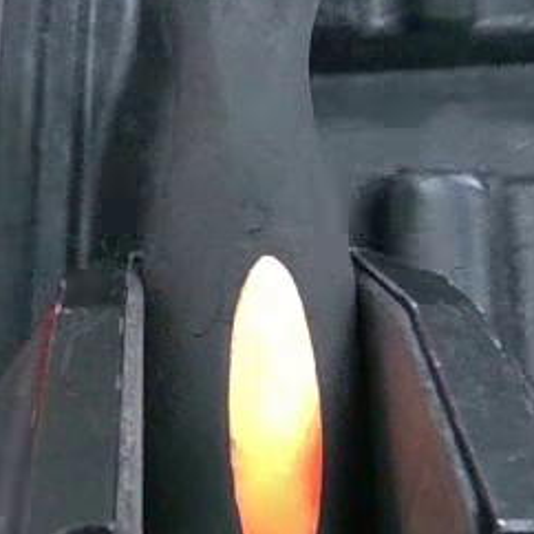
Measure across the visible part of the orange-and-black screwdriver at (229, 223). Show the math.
Actual size: about 1.9 cm
Opposite edges: (148, 223), (345, 223)
Size in the image = 345 - 148 = 197 px
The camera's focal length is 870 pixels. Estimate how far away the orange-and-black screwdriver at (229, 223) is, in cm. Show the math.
Depth = focal length * actual size / size in the image = 870 * 1.9 / 197 = 8.4 cm
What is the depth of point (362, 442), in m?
0.079
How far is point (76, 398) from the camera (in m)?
0.068
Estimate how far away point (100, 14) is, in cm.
10.9
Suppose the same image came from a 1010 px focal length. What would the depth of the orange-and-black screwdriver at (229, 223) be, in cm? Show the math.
Depth = focal length * actual size / size in the image = 1010 * 1.9 / 197 = 9.7 cm
